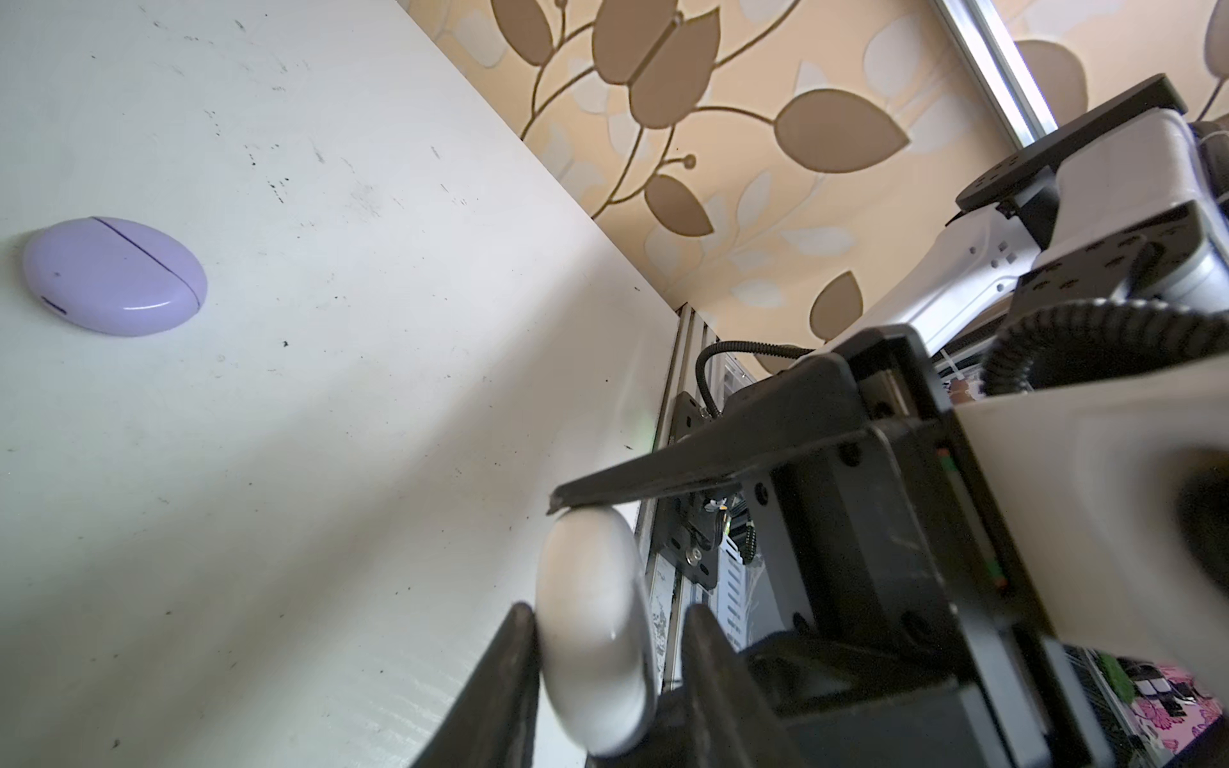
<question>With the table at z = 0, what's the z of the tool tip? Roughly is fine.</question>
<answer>15 centimetres</answer>
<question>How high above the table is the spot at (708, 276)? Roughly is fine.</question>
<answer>5 centimetres</answer>
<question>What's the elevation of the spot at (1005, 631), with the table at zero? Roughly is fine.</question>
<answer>21 centimetres</answer>
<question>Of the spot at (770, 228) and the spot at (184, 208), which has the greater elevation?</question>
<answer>the spot at (770, 228)</answer>
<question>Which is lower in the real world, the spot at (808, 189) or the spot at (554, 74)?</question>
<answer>the spot at (554, 74)</answer>
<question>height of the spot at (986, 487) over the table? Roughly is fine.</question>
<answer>22 centimetres</answer>
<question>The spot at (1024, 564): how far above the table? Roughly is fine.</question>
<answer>22 centimetres</answer>
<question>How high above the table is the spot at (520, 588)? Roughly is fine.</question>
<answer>0 centimetres</answer>
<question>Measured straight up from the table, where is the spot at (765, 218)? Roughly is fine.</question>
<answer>15 centimetres</answer>
